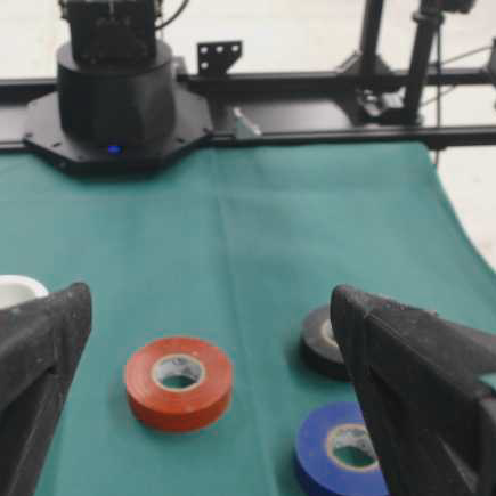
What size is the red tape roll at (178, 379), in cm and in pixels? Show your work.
Actual span ~ 7.3 cm
Edge pixels: (124, 384), (232, 384)
Span in pixels = 232 - 124 = 108 px
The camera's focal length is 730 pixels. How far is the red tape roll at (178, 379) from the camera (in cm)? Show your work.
Depth = focal length * actual span / span in pixels = 730 * 7.3 / 108 = 49.3 cm
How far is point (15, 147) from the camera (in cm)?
77.9
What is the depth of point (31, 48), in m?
2.990
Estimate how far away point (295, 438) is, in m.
0.460
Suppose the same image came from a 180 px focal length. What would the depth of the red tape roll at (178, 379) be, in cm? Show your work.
Depth = focal length * actual span / span in pixels = 180 * 7.3 / 108 = 12.2 cm
